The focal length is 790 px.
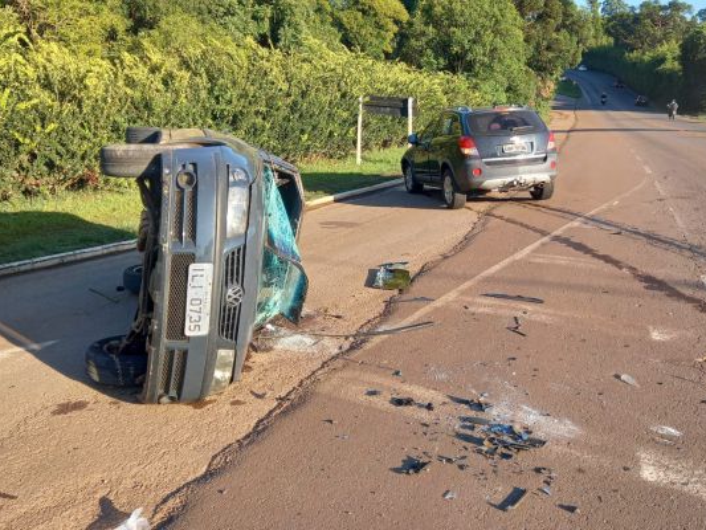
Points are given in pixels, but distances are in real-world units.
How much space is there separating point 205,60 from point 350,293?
10906 mm

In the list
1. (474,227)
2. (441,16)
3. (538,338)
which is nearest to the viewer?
(538,338)

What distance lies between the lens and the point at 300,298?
19.6ft

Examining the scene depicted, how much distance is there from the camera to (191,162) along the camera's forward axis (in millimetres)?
4388

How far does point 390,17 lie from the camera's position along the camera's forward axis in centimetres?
6600

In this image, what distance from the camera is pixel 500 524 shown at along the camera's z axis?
3539 mm

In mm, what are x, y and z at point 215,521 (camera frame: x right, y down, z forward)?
(-630, 1174, 3633)

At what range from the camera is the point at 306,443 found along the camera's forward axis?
4.40 m

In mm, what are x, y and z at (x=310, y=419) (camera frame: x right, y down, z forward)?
(-253, 922, 4724)

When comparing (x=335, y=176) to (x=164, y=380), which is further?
(x=335, y=176)

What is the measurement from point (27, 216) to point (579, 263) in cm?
788

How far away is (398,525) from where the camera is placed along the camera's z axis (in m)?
3.55

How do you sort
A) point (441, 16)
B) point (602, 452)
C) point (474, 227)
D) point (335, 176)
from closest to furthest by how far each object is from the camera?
1. point (602, 452)
2. point (474, 227)
3. point (335, 176)
4. point (441, 16)

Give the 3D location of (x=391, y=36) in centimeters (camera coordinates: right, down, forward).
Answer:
(317, -1881, 6487)

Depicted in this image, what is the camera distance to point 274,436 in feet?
14.8

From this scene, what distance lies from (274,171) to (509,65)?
1639 inches

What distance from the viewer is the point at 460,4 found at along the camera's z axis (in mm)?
43095

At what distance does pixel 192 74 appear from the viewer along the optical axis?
652 inches

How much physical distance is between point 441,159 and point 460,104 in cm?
2374

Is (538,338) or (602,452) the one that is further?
(538,338)

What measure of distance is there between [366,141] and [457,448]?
21.5 metres

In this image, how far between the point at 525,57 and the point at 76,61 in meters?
40.6

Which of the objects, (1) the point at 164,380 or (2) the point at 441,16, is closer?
(1) the point at 164,380
